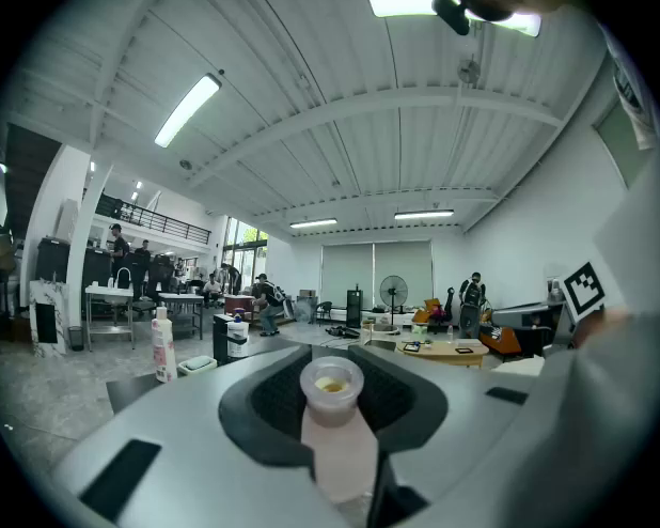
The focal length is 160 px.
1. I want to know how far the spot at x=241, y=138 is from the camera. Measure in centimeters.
Around 171.0 centimeters.
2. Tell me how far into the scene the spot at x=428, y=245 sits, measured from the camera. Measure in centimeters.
Looks like 459.7 centimeters.
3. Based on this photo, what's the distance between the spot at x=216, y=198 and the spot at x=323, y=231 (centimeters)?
My estimate is 334.1 centimeters.
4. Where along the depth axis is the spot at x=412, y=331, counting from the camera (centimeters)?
383.0 centimeters, roughly.
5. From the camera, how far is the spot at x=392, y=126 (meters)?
It's about 1.524 meters away.
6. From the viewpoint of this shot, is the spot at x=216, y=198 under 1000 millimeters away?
no
